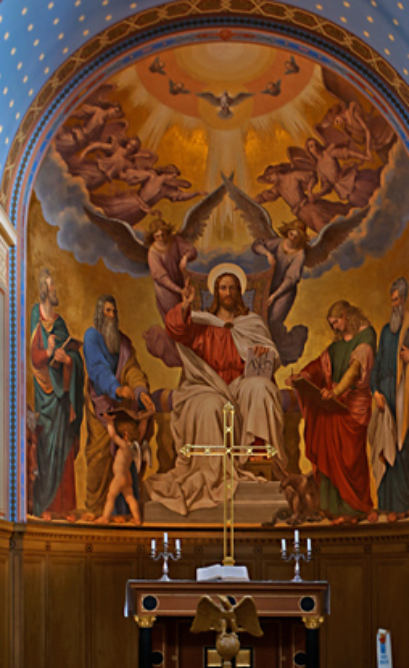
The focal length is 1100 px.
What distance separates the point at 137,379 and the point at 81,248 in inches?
68.8

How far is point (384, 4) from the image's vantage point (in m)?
11.7

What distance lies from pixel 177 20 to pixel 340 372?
4580mm

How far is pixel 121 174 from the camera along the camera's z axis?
1382 centimetres

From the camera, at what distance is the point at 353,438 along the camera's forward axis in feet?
44.2

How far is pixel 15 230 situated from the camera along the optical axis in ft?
41.2

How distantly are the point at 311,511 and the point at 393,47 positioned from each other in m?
5.44

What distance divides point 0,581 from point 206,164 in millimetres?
5825

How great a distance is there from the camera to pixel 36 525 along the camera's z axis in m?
12.1

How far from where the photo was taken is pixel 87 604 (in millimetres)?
12701

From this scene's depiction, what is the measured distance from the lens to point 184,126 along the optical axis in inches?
550

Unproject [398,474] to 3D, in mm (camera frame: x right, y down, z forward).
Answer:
(2272, 1641, 12795)

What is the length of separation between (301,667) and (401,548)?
3540mm

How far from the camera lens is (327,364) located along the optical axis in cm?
1376

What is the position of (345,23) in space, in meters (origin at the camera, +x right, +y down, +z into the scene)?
(1.56, -3.41, 12.51)

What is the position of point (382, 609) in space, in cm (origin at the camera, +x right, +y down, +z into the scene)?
(209, 323, 1268)

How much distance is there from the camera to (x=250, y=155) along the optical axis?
1398 cm

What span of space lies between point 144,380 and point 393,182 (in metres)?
3.88
